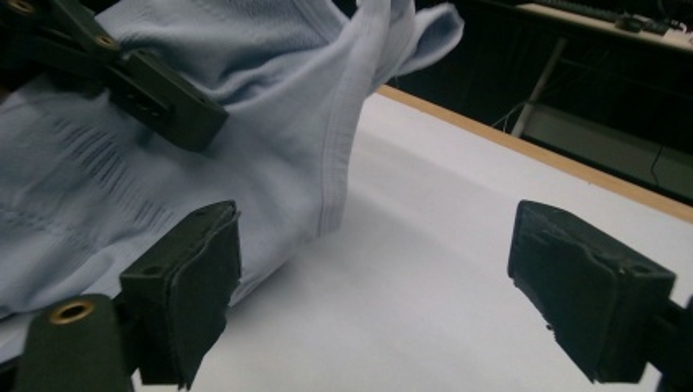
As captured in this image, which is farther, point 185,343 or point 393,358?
point 393,358

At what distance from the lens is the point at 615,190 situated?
40.7 centimetres

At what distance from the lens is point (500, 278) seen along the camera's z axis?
0.758ft

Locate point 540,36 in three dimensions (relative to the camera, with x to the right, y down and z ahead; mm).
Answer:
(791, -648, 1434)

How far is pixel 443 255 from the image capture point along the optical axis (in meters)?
0.239

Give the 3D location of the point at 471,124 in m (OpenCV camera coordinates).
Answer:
(0.176, -0.100, 0.497)

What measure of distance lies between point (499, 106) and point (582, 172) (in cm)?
135.0

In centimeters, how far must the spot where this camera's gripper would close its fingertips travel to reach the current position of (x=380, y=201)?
16.6

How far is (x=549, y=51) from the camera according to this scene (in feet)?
4.687

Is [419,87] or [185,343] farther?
[419,87]

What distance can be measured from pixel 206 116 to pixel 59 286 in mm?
112

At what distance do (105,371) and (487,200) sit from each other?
0.301m

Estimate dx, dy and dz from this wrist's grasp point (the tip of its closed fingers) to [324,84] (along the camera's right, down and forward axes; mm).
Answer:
(-19, -60, 58)

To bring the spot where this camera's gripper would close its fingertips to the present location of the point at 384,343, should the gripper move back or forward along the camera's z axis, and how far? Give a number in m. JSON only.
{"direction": "forward", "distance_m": 0.067}

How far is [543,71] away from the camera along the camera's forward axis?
1.455 m

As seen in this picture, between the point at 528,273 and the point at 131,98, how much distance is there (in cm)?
17.5

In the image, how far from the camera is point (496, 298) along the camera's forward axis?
217mm

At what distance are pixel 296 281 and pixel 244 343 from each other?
0.045 metres

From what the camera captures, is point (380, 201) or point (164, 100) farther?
point (380, 201)

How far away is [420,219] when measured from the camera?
26.7 cm

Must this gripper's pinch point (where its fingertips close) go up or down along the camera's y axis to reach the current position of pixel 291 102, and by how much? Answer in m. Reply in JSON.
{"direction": "up", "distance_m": 0.053}

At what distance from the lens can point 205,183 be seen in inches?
7.72

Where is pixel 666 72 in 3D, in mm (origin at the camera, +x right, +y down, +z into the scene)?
(1195, -460, 1318)

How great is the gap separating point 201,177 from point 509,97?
169.5 centimetres

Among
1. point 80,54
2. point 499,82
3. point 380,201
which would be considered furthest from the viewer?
point 499,82

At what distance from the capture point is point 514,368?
0.592 feet

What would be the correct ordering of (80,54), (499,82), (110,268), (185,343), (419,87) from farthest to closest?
(419,87), (499,82), (110,268), (80,54), (185,343)
